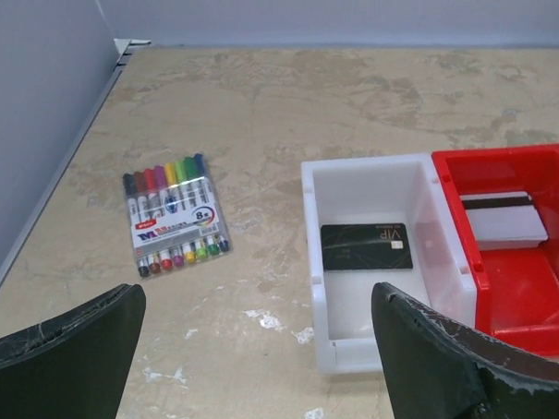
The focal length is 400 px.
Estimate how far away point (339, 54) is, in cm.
59.7
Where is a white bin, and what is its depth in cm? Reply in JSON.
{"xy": [378, 189], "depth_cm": 38.6}
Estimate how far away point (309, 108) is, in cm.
53.3
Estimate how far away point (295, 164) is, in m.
0.477
